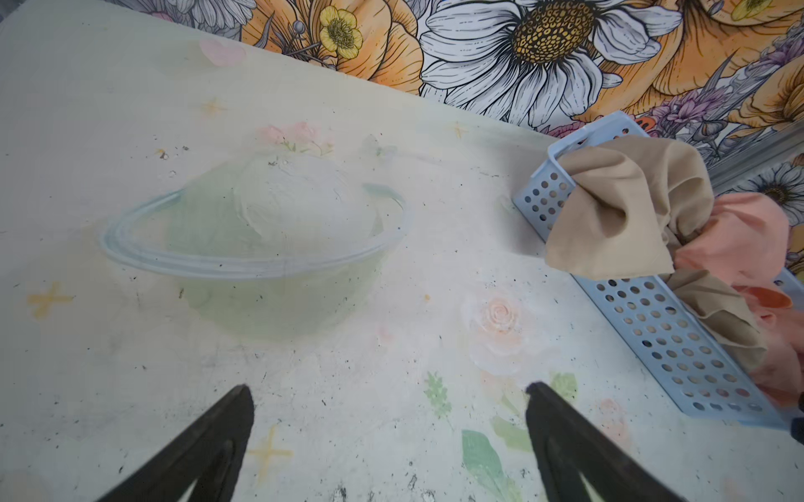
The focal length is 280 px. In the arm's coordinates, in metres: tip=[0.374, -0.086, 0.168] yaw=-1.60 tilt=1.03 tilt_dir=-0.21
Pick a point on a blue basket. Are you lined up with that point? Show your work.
Blue basket: pixel (652, 330)
Going straight down, the gripper lands at: (331, 416)
Gap right in the picture: about 0.344 m
Gap up in the picture: about 0.077 m
Picture right, in the arm's axes = (cos(yaw), sin(yaw)) = (cos(-1.60), sin(-1.60)) = (-0.029, -1.000)
Picture up, in the arm's axes = (-sin(yaw), cos(yaw)) = (1.000, -0.029)
Move = gap right * picture right + gap up * picture up = 0.344 * (-0.029, -1.000) + 0.077 * (1.000, -0.029) = (0.067, -0.346) m
New position = tip + move = (0.374, -0.086) + (0.067, -0.346) = (0.441, -0.432) m
Distance to move = sqrt(0.067^2 + (-0.346)^2) = 0.352 m
Lined up (within 0.02 m)? 0.352 >= 0.02, so no
